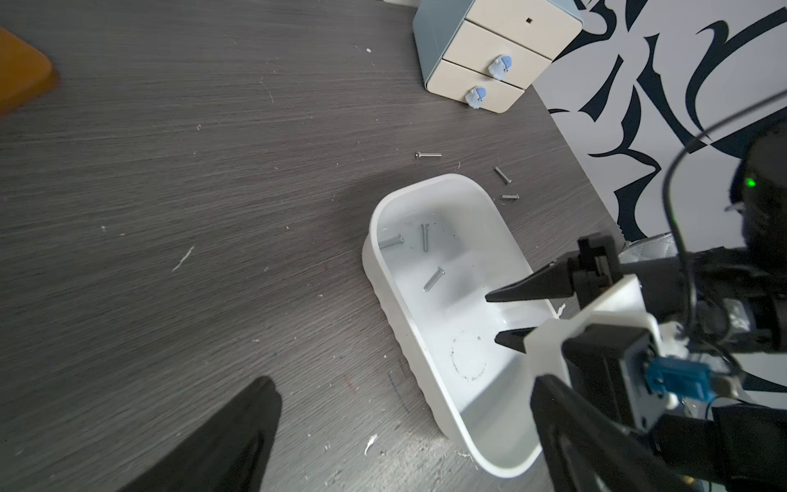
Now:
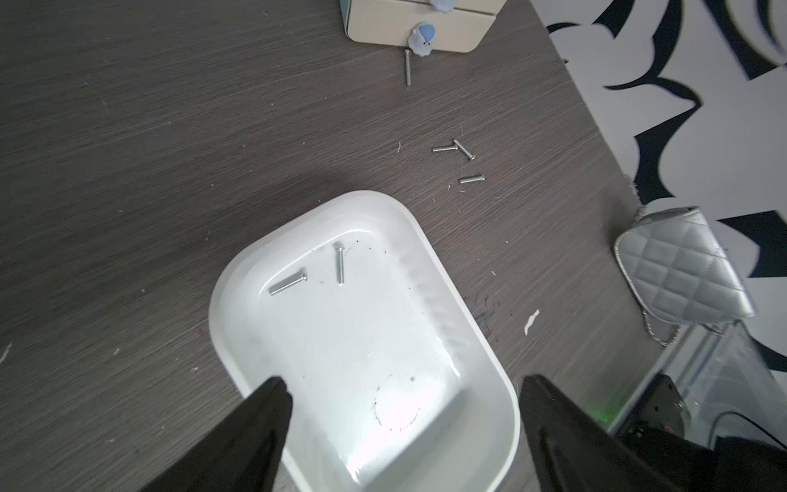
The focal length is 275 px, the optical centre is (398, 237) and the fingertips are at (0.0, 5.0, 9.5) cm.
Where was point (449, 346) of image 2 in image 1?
[506, 317]
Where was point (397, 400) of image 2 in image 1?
[468, 353]
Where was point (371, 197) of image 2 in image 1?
[461, 180]
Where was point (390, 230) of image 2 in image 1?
[467, 212]
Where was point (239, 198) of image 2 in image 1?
[355, 176]
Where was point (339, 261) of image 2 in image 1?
[424, 234]
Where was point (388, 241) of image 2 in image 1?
[460, 225]
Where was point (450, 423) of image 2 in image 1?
[509, 381]
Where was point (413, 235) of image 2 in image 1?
[488, 215]
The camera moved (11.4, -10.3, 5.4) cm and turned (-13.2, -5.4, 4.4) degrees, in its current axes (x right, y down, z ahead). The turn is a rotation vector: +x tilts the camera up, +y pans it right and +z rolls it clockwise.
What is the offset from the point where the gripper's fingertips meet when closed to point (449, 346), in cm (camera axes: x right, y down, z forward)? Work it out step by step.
Same point in image 1: (506, 317)
Lens distortion: small
Without the rotation = (506, 317) rotated by (13.2, 5.4, -4.4) degrees = (536, 244)
Shift in y = 244 - 346 = -102 px
Pixels from centre = 244 - 237 = 7 px
Depth = (focal length * move down - pixels from centre * move ahead) / shift = (275 * (-10.3) - 7 * 5.4) / (-102) = (-2832.5 - 37.8) / (-102) = -2870.3 / (-102) = 28.1 cm
Right of the camera ≈ 5.1 cm
Down from the camera ≈ 10.4 cm
From the fingertips = (right, down, depth) - fingertips = (5.1, 10.4, 28.1) - (0.0, 5.0, 9.5) = (5.1, 5.4, 18.6) cm
Would the fingertips close on that exact spot? no
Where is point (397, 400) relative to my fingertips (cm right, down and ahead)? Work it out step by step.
Same point in image 1: (468, 353)
Lens distortion: small
Without the rotation = (468, 353) rotated by (13.2, 5.4, -4.4) degrees = (497, 280)
Shift in y = 280 - 400 = -120 px
Pixels from centre = 280 - 237 = 43 px
Depth = (focal length * move down - pixels from centre * move ahead) / shift = (275 * (-10.3) - 43 * 5.4) / (-120) = (-2832.5 - 232.2) / (-120) = -3064.7 / (-120) = 25.5 cm
Right of the camera ≈ -0.2 cm
Down from the camera ≈ 14.1 cm
From the fingertips = (right, down, depth) - fingertips = (-0.2, 14.1, 25.5) - (0.0, 5.0, 9.5) = (-0.2, 9.1, 16.0) cm
Would the fingertips close on that exact spot? no
